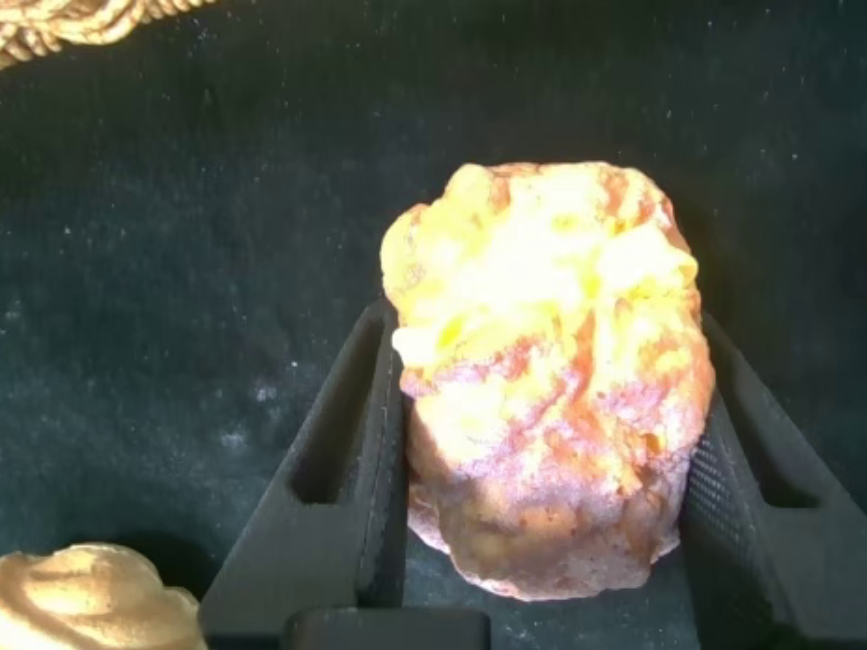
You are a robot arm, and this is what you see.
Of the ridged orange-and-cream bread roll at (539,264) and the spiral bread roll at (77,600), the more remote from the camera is the spiral bread roll.
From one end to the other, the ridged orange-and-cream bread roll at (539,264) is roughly 7 cm.
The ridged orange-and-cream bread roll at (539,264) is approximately 5 cm in width.
